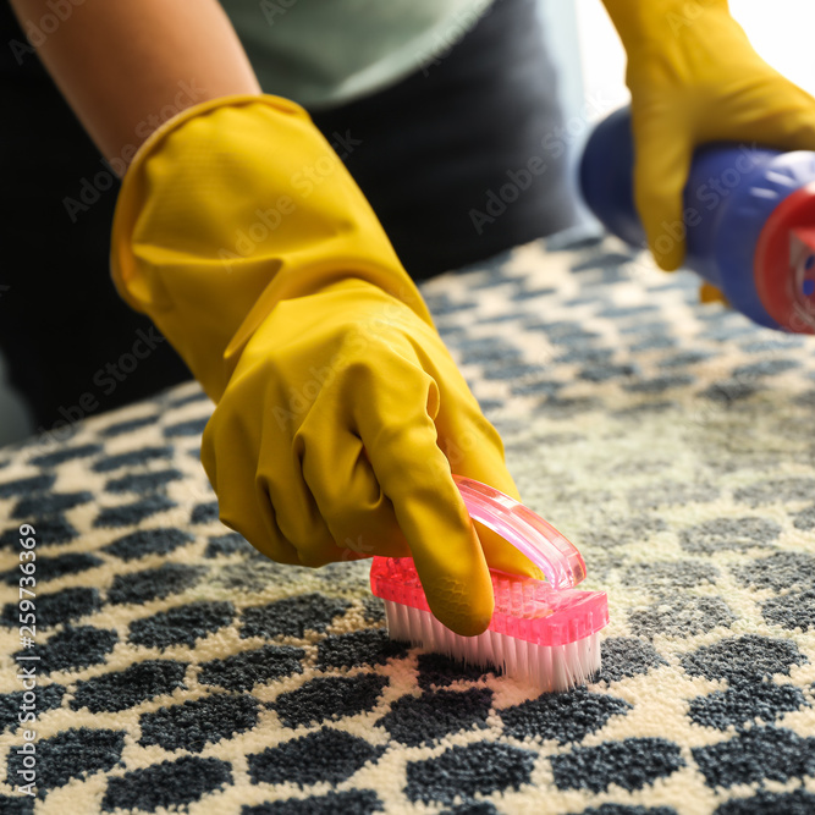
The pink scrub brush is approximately 6.6cm in width.
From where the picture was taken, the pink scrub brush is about 69.1cm away.
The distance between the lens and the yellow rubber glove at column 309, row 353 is 71.6cm.
